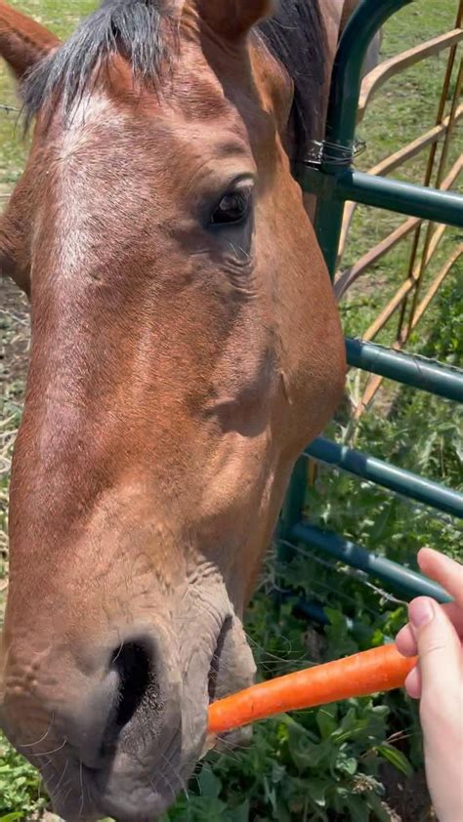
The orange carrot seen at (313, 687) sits 67.1 cm from the camera.
